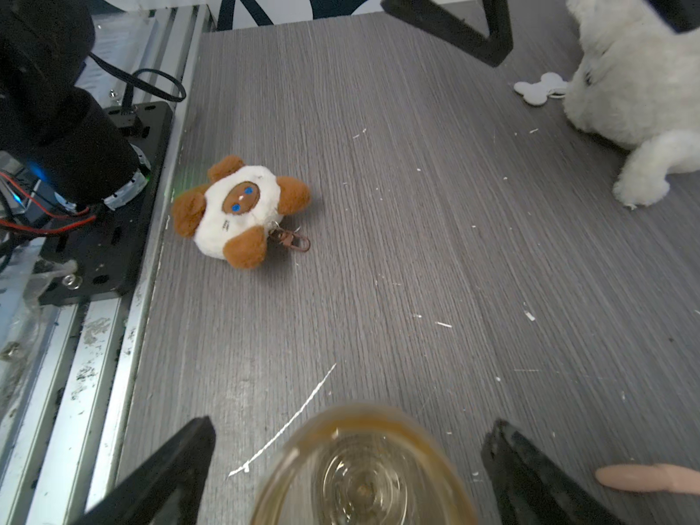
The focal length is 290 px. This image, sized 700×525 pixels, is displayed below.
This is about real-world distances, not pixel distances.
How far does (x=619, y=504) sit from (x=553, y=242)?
14.5cm

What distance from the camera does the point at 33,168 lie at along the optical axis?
197 mm

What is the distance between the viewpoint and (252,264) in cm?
18.9

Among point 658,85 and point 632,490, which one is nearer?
point 632,490

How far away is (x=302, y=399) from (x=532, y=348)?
144mm

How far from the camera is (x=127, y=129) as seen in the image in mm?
278

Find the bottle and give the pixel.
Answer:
[362, 467]

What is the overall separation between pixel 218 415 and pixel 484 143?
286 mm

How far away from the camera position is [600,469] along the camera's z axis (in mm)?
149

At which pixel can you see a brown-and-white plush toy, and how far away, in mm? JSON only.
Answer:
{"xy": [239, 211], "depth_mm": 198}

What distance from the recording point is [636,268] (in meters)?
0.20

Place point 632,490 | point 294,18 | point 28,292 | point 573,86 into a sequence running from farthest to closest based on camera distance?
point 294,18
point 573,86
point 28,292
point 632,490

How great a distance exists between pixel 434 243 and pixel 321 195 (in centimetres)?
9.9

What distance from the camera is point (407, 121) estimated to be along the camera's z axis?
28.4 cm

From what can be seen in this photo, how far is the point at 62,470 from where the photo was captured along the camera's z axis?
0.17 meters

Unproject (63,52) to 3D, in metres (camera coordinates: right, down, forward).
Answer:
(-0.161, -0.111, 0.170)

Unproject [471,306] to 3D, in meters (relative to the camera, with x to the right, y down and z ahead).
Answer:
(0.081, 0.028, 0.194)

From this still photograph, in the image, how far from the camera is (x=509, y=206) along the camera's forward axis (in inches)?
9.03

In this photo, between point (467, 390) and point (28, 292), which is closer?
point (467, 390)
